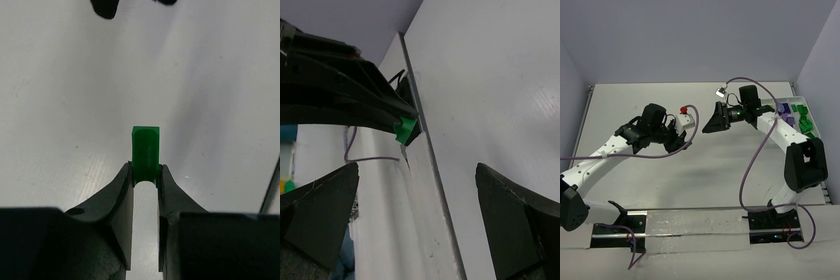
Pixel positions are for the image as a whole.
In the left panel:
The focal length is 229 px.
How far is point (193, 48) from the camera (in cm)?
33.5
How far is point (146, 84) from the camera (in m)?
0.33
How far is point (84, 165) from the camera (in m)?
0.32
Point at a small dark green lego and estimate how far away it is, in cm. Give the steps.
Location: (145, 153)
Edges: (132, 156), (158, 156)
Apparent size = 158 - 132 = 26 px
Actual size ≈ 1.6 cm
Depth = focal length · actual size / apparent size = 229 · 1.6 / 26 = 14.1 cm
